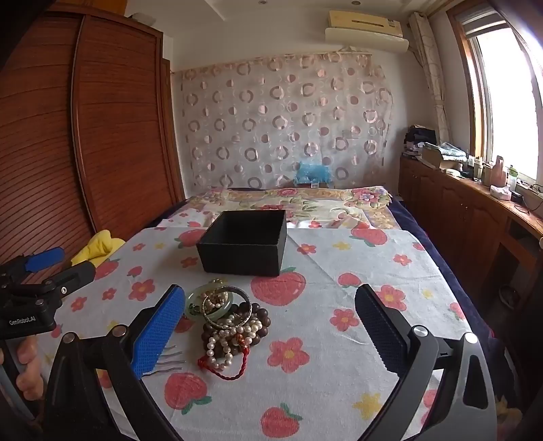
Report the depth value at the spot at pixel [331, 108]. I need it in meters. 1.76 meters, roughly.
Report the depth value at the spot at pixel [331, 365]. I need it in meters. 0.17 meters, roughly.
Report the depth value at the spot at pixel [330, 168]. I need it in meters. 2.04 meters, roughly.
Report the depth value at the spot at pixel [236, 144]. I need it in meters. 2.06 meters, roughly.
